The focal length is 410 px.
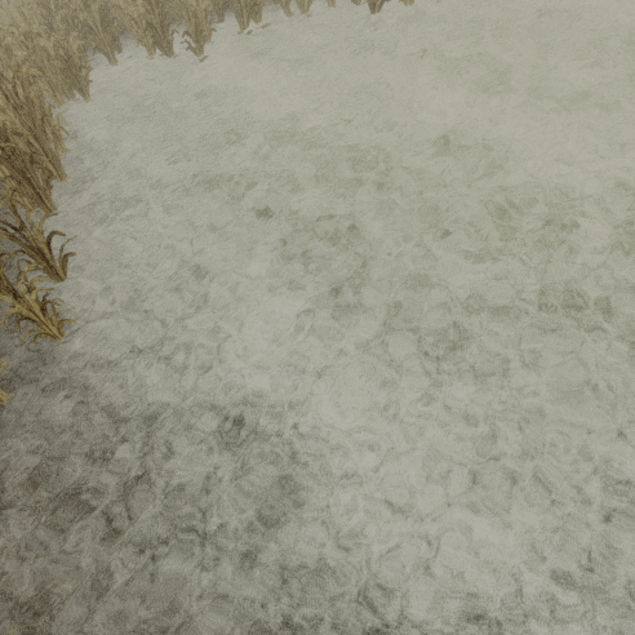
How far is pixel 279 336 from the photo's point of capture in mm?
4723

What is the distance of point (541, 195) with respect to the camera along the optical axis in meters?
5.91

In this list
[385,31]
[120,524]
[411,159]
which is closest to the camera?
[120,524]

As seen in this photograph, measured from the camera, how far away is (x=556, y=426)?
13.3ft

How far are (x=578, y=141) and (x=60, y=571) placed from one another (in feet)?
27.8

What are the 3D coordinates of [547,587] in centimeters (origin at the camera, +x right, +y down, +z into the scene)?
(167, 198, 337)

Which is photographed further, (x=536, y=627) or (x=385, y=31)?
(x=385, y=31)

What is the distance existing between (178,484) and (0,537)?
1623 mm

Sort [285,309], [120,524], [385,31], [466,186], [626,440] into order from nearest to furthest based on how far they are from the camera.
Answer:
[120,524] < [626,440] < [285,309] < [466,186] < [385,31]

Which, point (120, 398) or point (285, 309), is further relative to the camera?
point (285, 309)

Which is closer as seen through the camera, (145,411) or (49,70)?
(145,411)

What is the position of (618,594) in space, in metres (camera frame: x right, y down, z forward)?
(2.14, 1.97, 3.34)

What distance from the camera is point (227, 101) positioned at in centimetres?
804

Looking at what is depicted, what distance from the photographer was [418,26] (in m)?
9.18

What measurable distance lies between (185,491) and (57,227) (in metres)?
4.66

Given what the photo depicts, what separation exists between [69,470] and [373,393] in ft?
10.1

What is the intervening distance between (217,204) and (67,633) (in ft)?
16.8

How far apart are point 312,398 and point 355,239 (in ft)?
7.72

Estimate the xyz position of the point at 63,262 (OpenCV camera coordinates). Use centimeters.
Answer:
(-332, -72, 507)

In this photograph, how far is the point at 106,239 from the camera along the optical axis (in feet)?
19.0

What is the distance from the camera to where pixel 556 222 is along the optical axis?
5588 millimetres

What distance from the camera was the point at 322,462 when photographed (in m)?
3.91

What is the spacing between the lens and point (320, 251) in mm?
5486
